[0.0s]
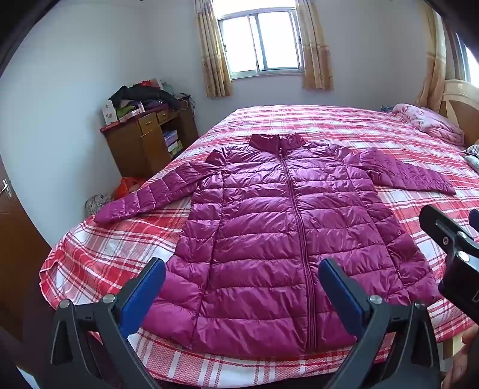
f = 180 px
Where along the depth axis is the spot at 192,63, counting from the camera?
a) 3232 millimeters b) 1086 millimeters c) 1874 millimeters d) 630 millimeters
c

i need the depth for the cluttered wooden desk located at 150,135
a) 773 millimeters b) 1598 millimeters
b

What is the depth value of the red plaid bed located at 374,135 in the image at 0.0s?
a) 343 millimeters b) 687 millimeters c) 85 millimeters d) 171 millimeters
b

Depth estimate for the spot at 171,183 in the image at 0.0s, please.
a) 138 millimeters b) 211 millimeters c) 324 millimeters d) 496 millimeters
d

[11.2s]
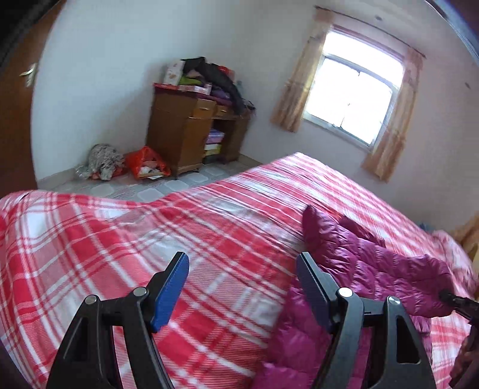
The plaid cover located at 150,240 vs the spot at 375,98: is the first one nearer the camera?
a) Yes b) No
a

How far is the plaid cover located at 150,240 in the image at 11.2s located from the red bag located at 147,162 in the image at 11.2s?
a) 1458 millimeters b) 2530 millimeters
a

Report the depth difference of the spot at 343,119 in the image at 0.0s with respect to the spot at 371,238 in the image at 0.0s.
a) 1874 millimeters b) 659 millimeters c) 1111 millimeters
b

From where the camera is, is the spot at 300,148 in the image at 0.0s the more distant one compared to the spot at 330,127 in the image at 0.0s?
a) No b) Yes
a

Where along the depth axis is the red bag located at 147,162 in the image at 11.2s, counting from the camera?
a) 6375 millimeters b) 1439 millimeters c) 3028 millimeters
b

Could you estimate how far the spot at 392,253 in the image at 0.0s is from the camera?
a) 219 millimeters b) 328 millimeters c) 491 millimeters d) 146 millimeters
a

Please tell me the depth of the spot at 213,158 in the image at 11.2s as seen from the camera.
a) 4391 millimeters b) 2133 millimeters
b

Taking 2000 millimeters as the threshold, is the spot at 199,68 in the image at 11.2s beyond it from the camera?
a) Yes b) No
b

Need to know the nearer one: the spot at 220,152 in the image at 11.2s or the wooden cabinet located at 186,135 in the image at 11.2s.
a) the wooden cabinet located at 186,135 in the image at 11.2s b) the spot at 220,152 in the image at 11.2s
a

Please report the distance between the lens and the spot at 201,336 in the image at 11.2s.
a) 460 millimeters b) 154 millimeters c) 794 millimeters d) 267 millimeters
b

